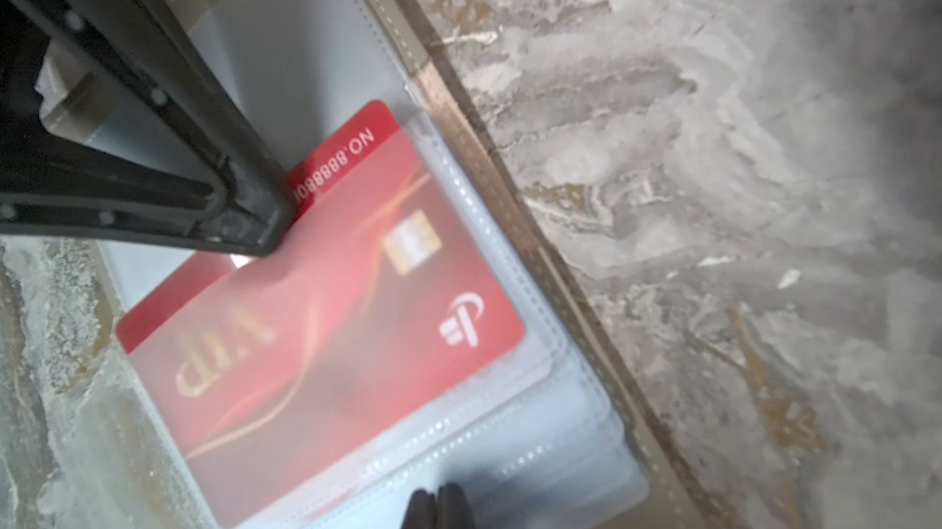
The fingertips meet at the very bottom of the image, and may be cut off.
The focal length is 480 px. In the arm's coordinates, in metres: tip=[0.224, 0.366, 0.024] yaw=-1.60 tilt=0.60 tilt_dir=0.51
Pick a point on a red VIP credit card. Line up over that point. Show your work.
Red VIP credit card: at (292, 349)
Where the gripper would land: (448, 488)
Offset right in the picture ≈ -0.031 m
Offset up in the picture ≈ 0.028 m
Picture right, in the arm's axes = (cos(yaw), sin(yaw)) = (cos(-1.60), sin(-1.60)) = (-0.029, -1.000)
Picture up, in the arm's axes = (-sin(yaw), cos(yaw)) = (1.000, -0.029)
Move = offset right * picture right + offset up * picture up = -0.031 * (-0.029, -1.000) + 0.028 * (1.000, -0.029) = (0.029, 0.030) m
Target = tip + move = (0.224, 0.366) + (0.029, 0.030) = (0.253, 0.396) m
Distance to move = sqrt(0.029^2 + 0.030^2) = 0.042 m
Already lined up (within 0.02 m)? 0.042 >= 0.02, so no
